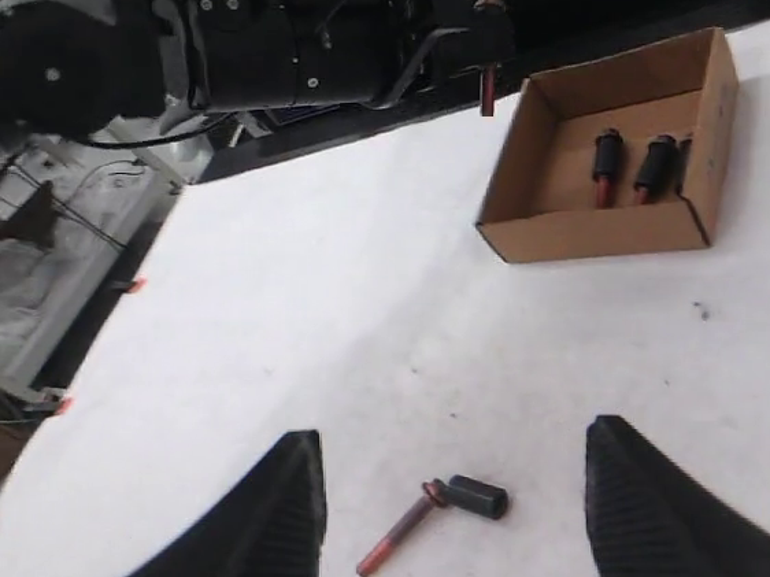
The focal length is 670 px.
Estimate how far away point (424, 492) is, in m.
0.42
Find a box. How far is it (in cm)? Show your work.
Pixel: (603, 233)
Endpoints: (500, 154), (732, 136)
Span in the image = sqrt((732 - 500)^2 + (154 - 136)^2) = 233 px
Actual span ≈ 15.8 cm
Distance from the camera = focal length * actual span / span in the image = 670 * 15.8 / 233 = 45.4 cm
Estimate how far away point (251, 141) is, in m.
0.86
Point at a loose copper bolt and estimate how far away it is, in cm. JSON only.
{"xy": [398, 531], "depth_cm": 40.7}
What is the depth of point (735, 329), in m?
0.36
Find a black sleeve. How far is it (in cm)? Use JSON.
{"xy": [478, 494], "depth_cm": 38.2}
